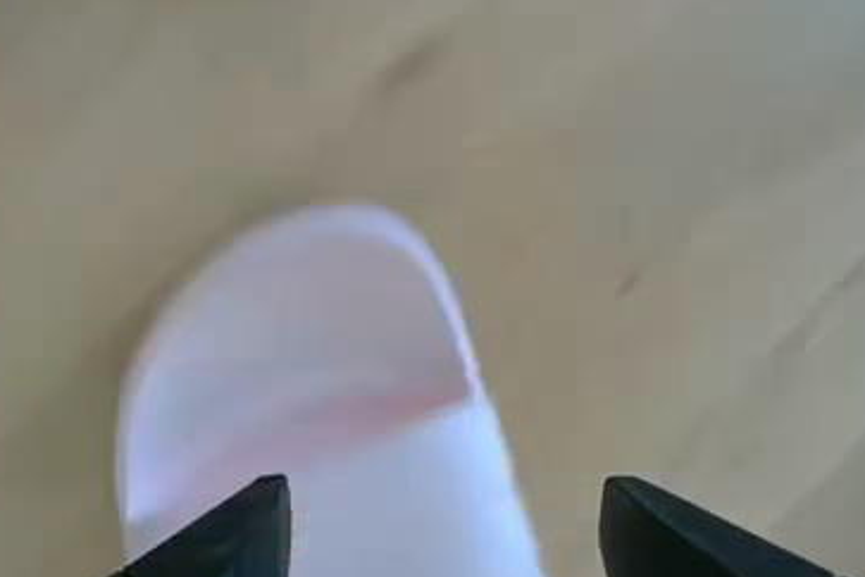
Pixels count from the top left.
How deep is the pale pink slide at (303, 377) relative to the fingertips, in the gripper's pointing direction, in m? Looks like 0.108 m.
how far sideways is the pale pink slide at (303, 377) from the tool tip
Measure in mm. About 25 mm to the left, I think.
